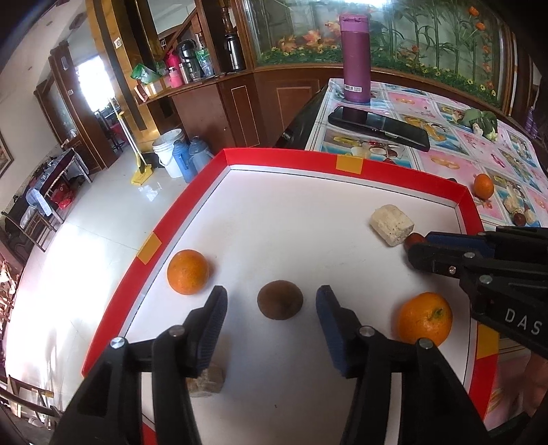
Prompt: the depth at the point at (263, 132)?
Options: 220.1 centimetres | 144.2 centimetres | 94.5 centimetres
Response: 144.2 centimetres

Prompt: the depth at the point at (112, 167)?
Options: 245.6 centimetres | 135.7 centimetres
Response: 245.6 centimetres

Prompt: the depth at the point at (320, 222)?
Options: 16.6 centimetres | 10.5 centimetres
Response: 16.6 centimetres

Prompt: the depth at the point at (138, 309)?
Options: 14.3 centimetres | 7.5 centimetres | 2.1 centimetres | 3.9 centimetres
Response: 14.3 centimetres

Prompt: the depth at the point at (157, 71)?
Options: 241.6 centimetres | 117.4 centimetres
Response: 117.4 centimetres

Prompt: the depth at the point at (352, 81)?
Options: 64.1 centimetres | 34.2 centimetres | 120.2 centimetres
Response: 34.2 centimetres

